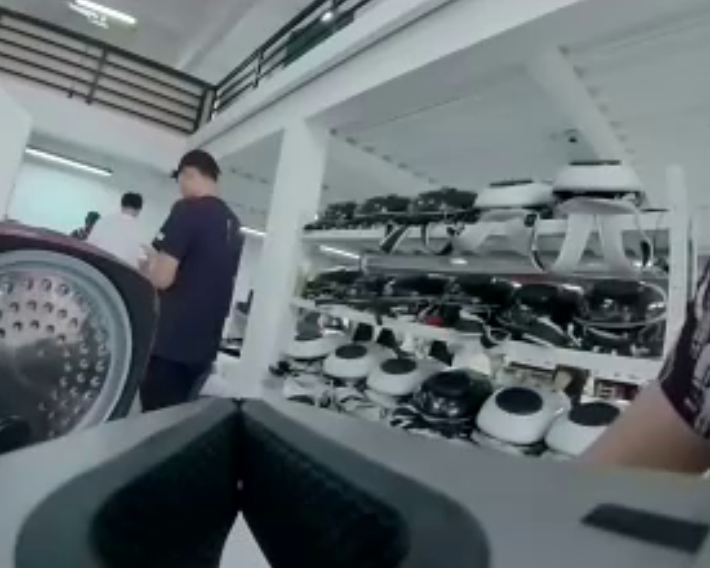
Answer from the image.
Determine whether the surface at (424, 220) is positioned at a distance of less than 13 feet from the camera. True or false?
true
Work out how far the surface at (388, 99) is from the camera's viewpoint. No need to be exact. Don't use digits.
seven feet
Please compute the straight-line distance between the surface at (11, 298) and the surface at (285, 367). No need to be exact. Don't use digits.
seven feet
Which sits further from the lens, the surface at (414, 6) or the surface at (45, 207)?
the surface at (45, 207)
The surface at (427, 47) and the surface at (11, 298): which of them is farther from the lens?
the surface at (427, 47)
